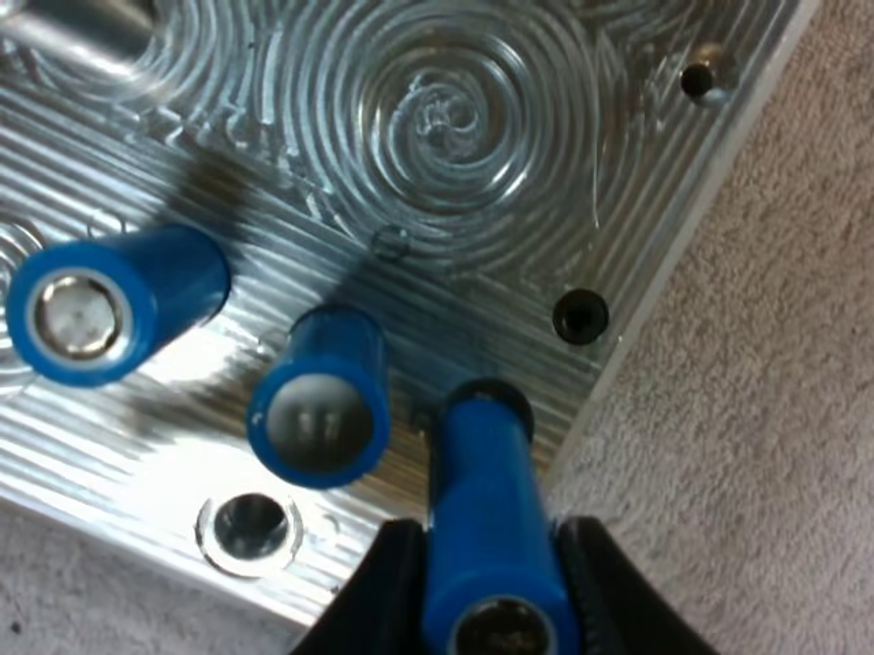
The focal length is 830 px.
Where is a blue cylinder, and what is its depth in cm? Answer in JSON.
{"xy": [92, 306], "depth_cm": 10.4}
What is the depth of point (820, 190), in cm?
21.5
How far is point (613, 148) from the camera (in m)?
0.151
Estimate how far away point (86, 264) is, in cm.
10.3
